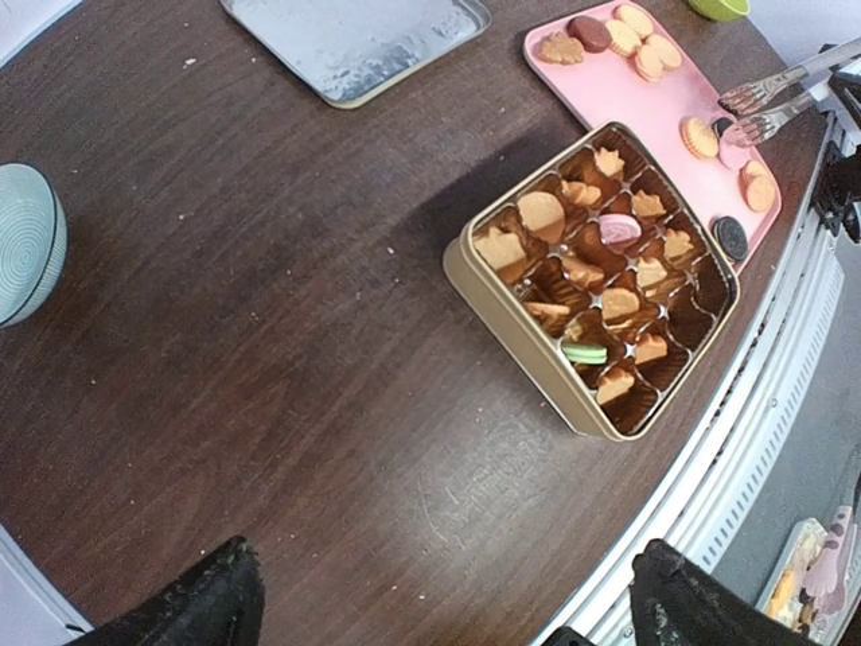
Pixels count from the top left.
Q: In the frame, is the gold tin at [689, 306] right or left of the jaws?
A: right
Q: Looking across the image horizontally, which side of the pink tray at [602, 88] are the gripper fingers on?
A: left
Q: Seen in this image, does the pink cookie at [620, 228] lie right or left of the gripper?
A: right
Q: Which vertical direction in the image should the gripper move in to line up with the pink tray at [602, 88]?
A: up
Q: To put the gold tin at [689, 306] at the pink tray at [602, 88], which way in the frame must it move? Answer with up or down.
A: up
